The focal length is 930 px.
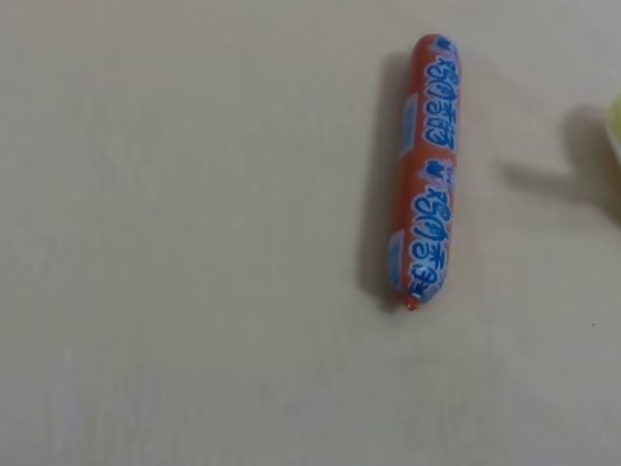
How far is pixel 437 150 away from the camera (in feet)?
1.500

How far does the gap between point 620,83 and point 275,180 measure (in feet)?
0.703

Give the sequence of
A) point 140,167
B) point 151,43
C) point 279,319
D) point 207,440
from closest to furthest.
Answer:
1. point 207,440
2. point 279,319
3. point 140,167
4. point 151,43

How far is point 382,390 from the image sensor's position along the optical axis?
40.7cm

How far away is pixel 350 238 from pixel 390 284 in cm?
3.1

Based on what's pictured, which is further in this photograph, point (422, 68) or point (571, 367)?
point (422, 68)

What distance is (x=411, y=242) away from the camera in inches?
16.67

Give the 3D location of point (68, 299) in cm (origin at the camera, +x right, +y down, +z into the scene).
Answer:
(-10.8, 3.0, 41.1)

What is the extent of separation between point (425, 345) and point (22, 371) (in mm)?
177

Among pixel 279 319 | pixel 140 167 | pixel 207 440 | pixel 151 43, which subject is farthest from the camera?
pixel 151 43

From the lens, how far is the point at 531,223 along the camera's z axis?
0.475 meters

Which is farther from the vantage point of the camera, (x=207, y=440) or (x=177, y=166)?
(x=177, y=166)

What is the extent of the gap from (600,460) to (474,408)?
0.056 metres

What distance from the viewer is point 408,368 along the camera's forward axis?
1.364 feet

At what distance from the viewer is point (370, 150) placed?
489 mm

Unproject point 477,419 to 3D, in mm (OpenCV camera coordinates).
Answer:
(72, 81, 406)

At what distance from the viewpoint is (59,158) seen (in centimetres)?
45.8

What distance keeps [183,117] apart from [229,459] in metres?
0.189

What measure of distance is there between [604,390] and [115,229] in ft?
0.769

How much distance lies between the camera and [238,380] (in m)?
0.400

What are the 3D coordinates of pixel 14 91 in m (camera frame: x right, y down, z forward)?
(-0.152, -0.073, 0.479)

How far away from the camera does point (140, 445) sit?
37.6cm

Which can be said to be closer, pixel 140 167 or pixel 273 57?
pixel 140 167
